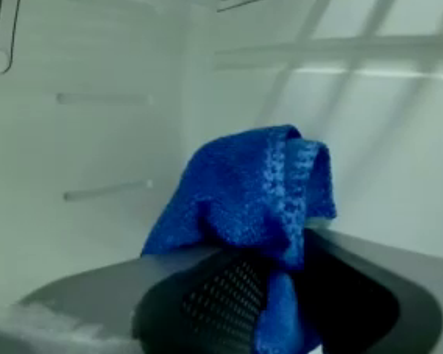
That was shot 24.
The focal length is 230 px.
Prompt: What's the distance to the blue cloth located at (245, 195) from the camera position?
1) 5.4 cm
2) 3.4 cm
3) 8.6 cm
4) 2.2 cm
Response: 3) 8.6 cm

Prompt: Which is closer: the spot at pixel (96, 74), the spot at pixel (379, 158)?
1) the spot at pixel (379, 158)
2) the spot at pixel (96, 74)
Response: 1) the spot at pixel (379, 158)

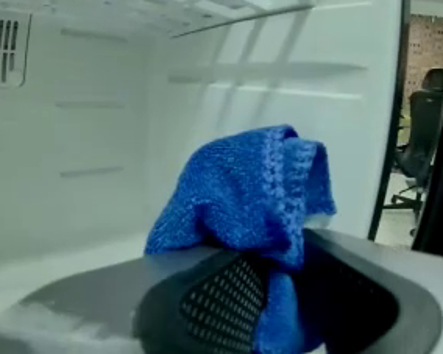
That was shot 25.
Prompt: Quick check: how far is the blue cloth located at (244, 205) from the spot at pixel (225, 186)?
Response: 1.0 cm

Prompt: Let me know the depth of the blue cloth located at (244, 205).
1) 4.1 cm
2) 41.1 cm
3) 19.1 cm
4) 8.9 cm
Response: 4) 8.9 cm

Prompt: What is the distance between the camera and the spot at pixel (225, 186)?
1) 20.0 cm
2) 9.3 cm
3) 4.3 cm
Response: 2) 9.3 cm

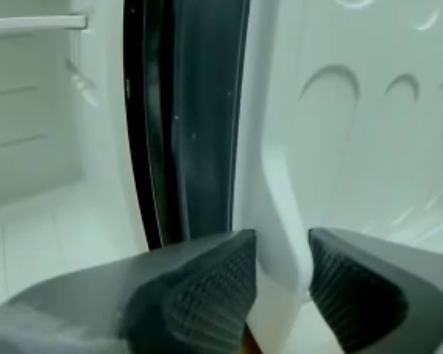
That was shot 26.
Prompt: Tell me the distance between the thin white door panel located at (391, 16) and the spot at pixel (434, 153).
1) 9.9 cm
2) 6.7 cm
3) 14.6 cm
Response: 3) 14.6 cm

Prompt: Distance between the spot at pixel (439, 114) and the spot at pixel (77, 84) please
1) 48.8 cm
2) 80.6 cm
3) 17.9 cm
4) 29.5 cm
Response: 4) 29.5 cm

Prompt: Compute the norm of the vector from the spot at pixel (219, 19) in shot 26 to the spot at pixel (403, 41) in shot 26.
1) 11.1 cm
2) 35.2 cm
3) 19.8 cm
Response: 1) 11.1 cm

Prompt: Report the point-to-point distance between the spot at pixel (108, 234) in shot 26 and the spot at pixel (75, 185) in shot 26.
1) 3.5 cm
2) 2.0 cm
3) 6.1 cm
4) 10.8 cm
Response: 4) 10.8 cm

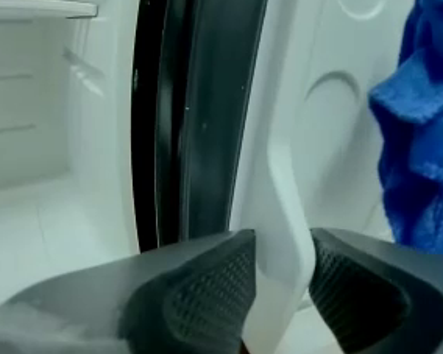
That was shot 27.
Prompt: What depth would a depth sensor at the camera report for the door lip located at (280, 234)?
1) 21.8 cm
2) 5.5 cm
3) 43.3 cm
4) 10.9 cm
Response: 4) 10.9 cm

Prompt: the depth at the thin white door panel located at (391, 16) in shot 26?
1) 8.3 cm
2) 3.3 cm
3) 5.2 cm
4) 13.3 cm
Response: 1) 8.3 cm

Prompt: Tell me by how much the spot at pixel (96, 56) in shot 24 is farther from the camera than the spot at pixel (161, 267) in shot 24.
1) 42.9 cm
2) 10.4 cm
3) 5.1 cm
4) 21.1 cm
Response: 3) 5.1 cm

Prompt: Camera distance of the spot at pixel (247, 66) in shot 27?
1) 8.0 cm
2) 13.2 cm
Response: 1) 8.0 cm

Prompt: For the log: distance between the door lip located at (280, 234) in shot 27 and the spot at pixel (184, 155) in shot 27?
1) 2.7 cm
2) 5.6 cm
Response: 2) 5.6 cm

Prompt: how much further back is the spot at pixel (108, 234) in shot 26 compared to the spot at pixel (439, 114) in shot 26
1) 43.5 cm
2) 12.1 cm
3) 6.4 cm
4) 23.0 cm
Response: 2) 12.1 cm

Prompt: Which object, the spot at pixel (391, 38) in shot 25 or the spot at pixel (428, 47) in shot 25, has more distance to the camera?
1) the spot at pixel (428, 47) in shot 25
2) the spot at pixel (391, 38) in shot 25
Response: 1) the spot at pixel (428, 47) in shot 25

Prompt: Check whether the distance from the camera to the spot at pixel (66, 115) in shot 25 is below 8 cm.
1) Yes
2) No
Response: 2) No

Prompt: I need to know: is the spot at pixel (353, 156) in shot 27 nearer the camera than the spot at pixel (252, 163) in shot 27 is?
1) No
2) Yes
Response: 1) No

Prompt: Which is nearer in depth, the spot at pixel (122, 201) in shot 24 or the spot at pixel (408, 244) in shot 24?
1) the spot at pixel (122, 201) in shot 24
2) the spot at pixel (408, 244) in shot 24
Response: 2) the spot at pixel (408, 244) in shot 24

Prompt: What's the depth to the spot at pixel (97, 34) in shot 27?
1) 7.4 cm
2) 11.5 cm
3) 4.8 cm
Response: 2) 11.5 cm

